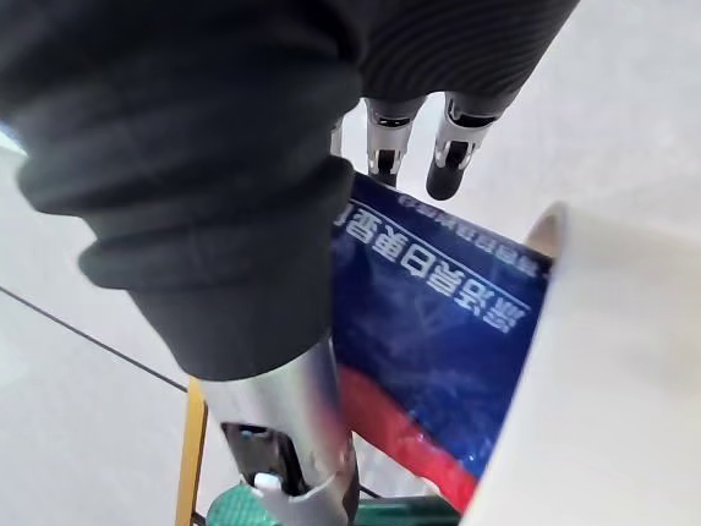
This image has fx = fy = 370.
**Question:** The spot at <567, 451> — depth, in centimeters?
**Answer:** 8.0 centimeters

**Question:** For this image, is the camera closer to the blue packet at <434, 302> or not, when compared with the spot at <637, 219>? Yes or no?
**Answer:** Yes

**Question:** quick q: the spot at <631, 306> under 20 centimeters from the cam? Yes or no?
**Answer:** Yes

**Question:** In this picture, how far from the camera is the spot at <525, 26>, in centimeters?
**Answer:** 7.8 centimeters

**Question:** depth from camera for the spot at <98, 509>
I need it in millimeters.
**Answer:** 618 millimeters

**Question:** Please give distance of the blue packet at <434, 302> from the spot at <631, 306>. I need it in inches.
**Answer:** 1.8 inches

